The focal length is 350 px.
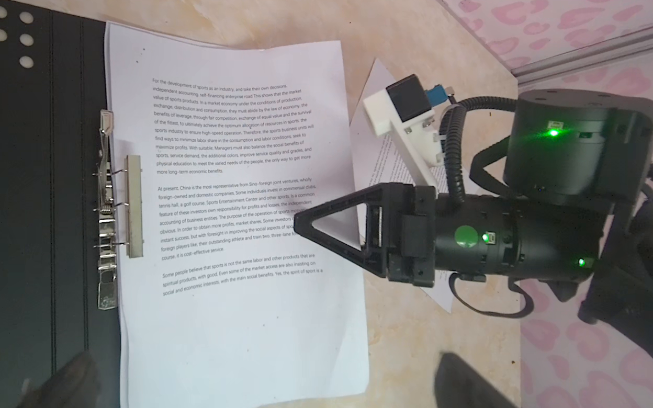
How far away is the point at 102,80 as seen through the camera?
0.23 m

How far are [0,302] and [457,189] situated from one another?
0.32m

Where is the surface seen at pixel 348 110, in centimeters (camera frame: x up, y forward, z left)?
(10.7, 42.9, -2.3)

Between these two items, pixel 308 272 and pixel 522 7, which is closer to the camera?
pixel 308 272

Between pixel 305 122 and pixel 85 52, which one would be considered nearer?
pixel 85 52

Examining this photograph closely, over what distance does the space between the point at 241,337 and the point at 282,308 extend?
0.05 meters

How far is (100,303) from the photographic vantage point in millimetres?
231

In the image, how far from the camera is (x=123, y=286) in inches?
9.38

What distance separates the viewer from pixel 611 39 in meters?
0.75

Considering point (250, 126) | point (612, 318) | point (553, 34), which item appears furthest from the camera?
point (553, 34)

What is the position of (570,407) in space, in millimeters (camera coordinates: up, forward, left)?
(-330, 742, -417)

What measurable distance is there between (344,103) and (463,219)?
0.681 feet

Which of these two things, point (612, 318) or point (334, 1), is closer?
point (612, 318)

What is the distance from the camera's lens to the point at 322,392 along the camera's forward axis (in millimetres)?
385

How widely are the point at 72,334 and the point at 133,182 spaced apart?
10.4cm

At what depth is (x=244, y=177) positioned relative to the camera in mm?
317

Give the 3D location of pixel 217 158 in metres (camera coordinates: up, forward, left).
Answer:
(0.038, 0.298, 0.098)

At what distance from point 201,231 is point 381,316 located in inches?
10.41

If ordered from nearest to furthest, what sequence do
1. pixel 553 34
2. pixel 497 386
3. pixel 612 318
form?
pixel 612 318, pixel 497 386, pixel 553 34

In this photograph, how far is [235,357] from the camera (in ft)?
1.01

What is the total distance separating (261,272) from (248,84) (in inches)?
6.63

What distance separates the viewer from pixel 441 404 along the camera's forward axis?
0.10 m

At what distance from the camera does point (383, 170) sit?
0.48 metres
